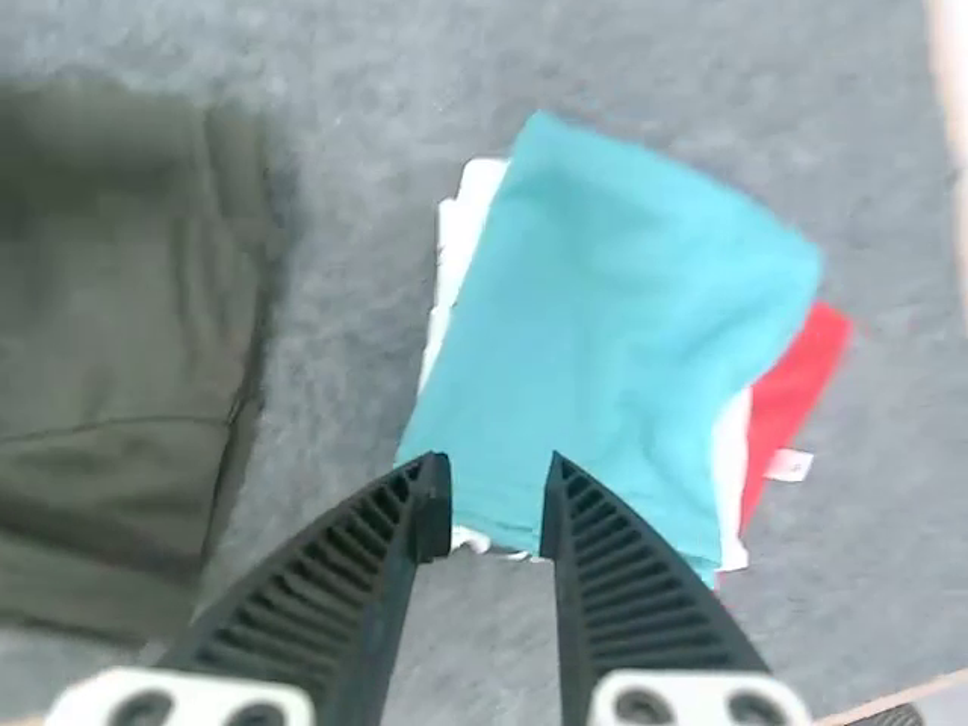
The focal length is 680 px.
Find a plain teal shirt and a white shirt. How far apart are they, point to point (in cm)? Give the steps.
Plain teal shirt: pixel (620, 318), depth ~ 27.8 cm
White shirt: pixel (449, 244), depth ~ 30.1 cm
Gap in the image plane ~ 7.8 cm
Depth gap = 30.1 - 27.8 = 2.3 cm
Total distance = sqrt(gap in the image plane**2 + depth gap**2) = sqrt(7.8**2 + 2.3**2) = 8.1 cm
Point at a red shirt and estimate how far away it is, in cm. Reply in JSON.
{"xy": [794, 384], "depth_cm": 31.2}
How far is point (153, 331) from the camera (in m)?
0.274
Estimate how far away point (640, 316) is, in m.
0.280
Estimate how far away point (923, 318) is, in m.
0.398
